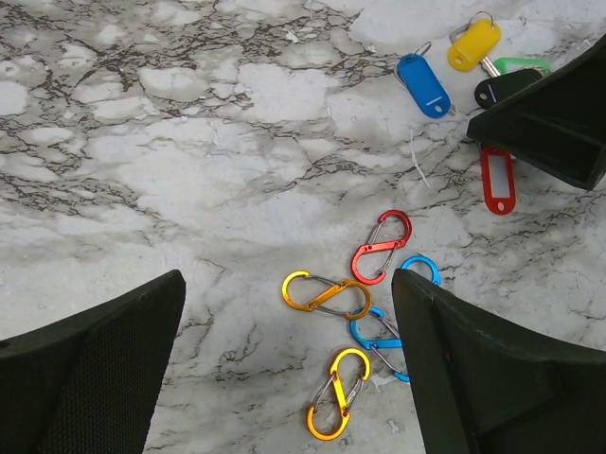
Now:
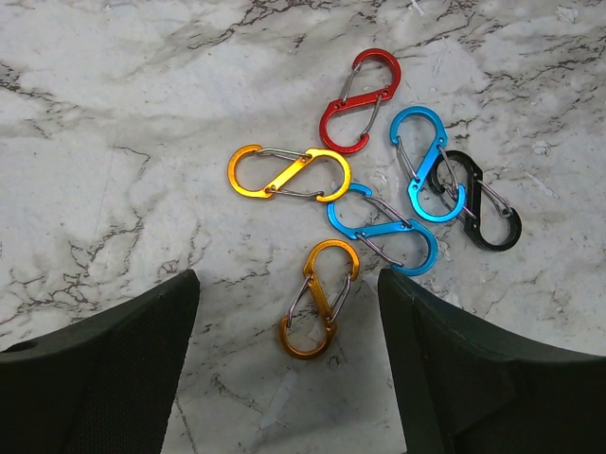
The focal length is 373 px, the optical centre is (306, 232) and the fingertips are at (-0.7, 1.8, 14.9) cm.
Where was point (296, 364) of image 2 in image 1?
[315, 443]
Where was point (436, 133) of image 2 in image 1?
[432, 274]
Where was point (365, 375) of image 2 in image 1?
out of view
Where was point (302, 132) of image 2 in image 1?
[337, 263]
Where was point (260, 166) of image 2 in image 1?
[305, 286]
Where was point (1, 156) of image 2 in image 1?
[115, 256]
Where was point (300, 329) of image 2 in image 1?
[321, 414]
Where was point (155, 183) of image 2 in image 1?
[226, 290]
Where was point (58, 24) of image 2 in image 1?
[172, 163]
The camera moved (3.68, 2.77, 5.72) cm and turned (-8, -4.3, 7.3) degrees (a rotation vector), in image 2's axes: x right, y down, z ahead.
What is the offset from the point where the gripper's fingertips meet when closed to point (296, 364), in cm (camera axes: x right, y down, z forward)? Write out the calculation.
Match in image 1: (315, 443)
Lens distortion: small
Without the rotation = (315, 443) rotated by (8, 4.3, -7.3) degrees = (364, 376)
Disparity in x = 364 - 296 = 68 px
Pixels from centre = 364 - 306 = 58 px
Depth = (focal length · move right - pixels from centre · move ahead) / disparity = (373 · 3.68 - 58 · 5.72) / 68 = (1372.64 - 331.76) / 68 = 1040.88 / 68 = 15.3 cm
Right of the camera = (x - centre x) · depth / focal length = (296 - 306) · 15.3 / 373 = -0.4 cm
Down from the camera = (y - centre y) · depth / focal length = (364 - 232) · 15.3 / 373 = 5.4 cm
Offset = (right, down, depth) - fingertips = (-0.4, 5.4, 15.3) - (-0.7, 1.8, 14.9) = (0.3, 3.6, 0.4) cm
Would the fingertips close on that exact spot? no
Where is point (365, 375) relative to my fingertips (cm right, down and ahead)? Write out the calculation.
Match in image 1: out of view, so can't triangulate
Depth ≈ 15.6 cm
Right of the camera = (x - centre x) · depth / focal length = (365 - 306) · 15.6 / 373 = 2.5 cm
Down from the camera = (y - centre y) · depth / focal length = (375 - 232) · 15.6 / 373 = 6.0 cm
Offset = (right, down, depth) - fingertips = (2.5, 6.0, 15.6) - (-0.7, 1.8, 14.9) = (3.2, 4.2, 0.7) cm
Would the fingertips close on that exact spot? no
